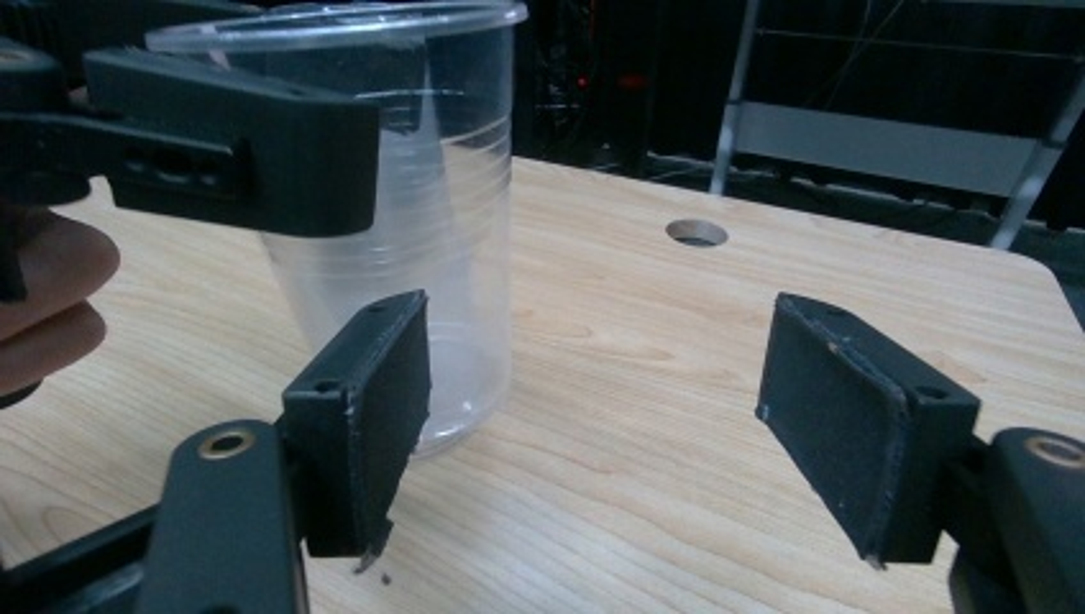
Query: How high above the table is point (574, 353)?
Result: Approximately 0.0 inches.
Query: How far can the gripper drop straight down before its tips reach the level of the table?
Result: Approximately 5.4 inches.
